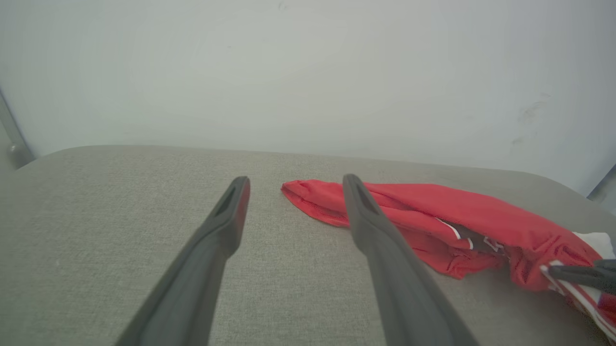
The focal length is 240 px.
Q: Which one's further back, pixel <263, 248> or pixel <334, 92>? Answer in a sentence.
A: Pixel <334, 92> is more distant.
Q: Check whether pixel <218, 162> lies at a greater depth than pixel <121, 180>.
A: yes
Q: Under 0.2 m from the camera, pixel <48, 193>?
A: no
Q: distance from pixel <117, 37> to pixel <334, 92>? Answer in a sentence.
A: It's about 0.488 m.
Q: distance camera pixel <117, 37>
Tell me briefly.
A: 0.481 m from the camera.
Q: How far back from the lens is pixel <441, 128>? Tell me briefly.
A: 0.656 m or so.
